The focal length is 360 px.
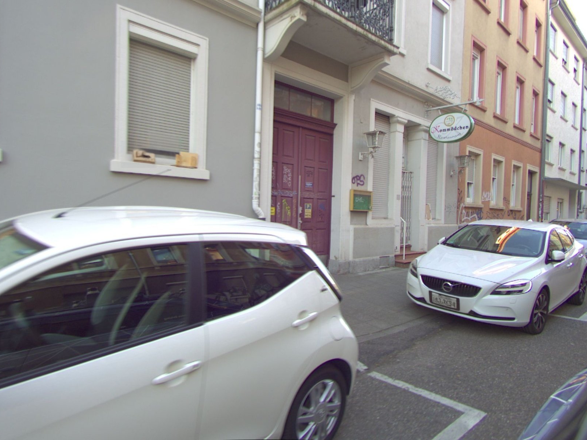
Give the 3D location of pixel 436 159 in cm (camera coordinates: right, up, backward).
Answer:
(431, 176, -1131)

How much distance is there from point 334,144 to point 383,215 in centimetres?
242

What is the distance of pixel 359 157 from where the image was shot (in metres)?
8.35

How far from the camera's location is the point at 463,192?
12236 mm

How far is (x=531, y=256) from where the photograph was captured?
5.41 m

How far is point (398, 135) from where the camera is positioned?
9.46 metres

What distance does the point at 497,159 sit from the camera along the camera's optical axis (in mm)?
14712

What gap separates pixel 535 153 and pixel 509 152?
341 centimetres

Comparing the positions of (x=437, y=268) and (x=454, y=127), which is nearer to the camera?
(x=437, y=268)

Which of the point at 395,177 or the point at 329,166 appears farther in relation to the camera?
the point at 395,177

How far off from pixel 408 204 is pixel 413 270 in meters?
5.09

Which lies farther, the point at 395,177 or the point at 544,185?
the point at 544,185

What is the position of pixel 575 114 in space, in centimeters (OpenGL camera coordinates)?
(1657, 599, -2259)

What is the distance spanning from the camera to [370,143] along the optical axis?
8282mm

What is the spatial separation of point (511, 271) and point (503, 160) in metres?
11.5

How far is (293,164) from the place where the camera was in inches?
291

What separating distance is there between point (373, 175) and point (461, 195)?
193 inches

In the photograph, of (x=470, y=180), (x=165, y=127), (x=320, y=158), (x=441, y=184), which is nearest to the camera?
(x=165, y=127)

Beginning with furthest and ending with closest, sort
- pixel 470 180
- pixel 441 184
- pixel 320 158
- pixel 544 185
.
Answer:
pixel 544 185 → pixel 470 180 → pixel 441 184 → pixel 320 158

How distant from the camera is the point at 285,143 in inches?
285

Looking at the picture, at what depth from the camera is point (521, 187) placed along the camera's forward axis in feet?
53.9

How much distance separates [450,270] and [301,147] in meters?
3.73

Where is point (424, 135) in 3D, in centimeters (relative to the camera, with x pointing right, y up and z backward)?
(361, 228, -1037)
